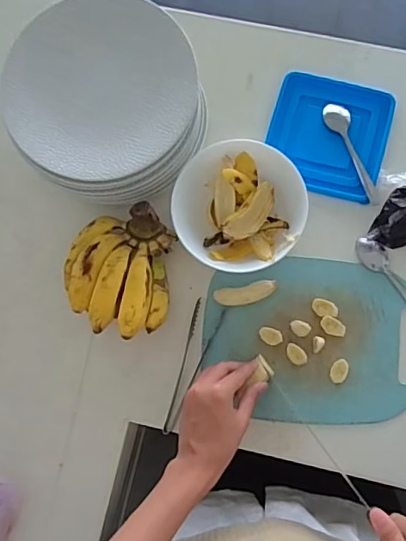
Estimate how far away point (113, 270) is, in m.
0.516
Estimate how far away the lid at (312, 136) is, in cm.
58.9
